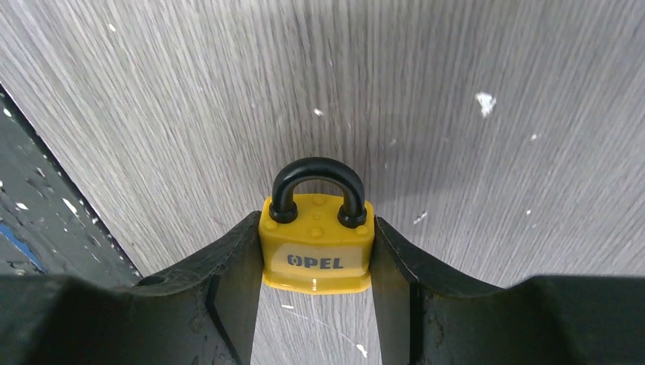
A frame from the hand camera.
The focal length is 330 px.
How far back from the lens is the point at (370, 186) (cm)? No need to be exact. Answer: Roughly 15cm
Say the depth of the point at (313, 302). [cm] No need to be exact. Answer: Roughly 23cm
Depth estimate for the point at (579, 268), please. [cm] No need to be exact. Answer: Roughly 18cm
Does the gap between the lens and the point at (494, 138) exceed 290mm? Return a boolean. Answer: False
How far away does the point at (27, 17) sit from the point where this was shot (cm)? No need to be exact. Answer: Roughly 11cm
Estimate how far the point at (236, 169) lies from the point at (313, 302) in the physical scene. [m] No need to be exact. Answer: Roughly 0.12m
